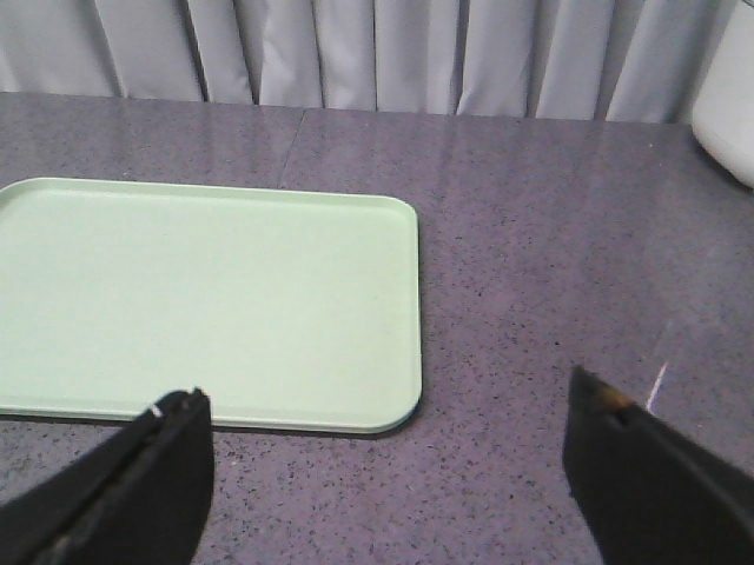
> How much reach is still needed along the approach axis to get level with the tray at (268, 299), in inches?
I'd say 11.8 inches.
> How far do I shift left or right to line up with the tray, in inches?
It comes to 3.3 inches left.
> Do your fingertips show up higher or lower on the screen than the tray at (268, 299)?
The fingertips are lower in the frame.
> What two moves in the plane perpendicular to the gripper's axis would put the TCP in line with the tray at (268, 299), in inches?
Move the gripper 3.3 inches left and 4.1 inches down.
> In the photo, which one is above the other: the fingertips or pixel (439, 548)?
In the photo, the fingertips are above pixel (439, 548).
